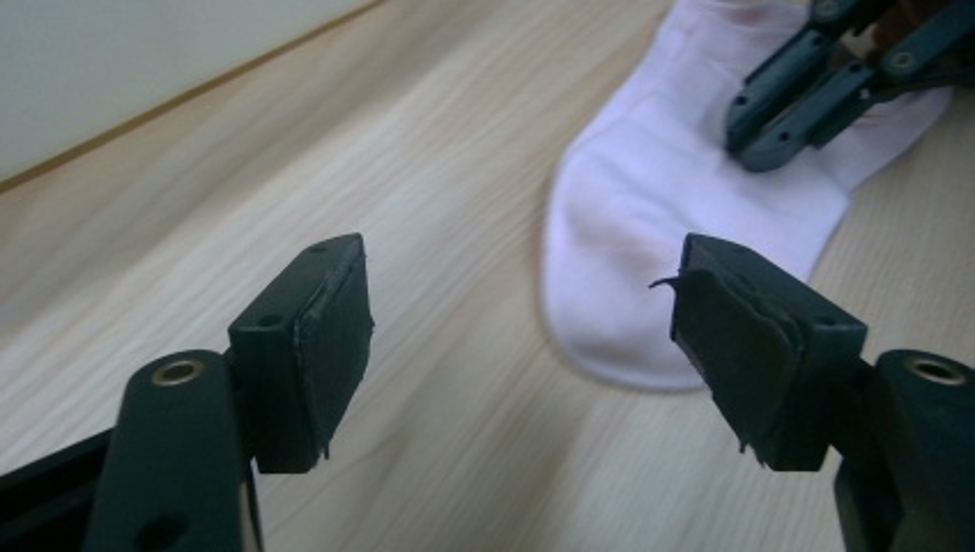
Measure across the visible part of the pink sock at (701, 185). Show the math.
Physical span: about 8.9 cm
Edge pixels: (603, 113), (813, 266)
Apparent span = sqrt((813 - 603)^2 + (266 - 113)^2) = 260 px
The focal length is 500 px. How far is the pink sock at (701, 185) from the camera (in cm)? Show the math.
Distance = focal length * physical span / apparent span = 500 * 8.9 / 260 = 17.1 cm
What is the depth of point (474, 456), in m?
0.12
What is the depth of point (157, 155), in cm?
15.1
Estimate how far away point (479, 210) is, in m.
0.16
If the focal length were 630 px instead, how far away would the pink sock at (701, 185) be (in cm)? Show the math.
Distance = focal length * physical span / apparent span = 630 * 8.9 / 260 = 21.6 cm
